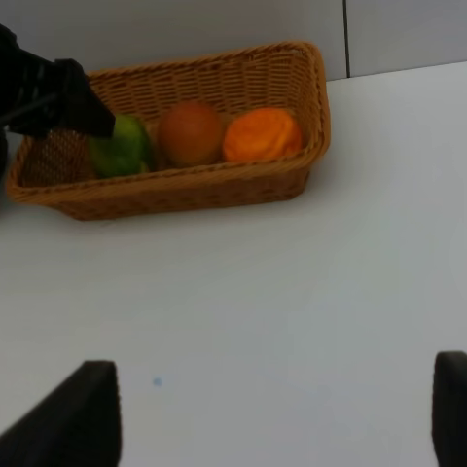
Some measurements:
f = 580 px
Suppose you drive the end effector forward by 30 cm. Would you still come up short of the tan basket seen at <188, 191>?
yes
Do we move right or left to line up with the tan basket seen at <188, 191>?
left
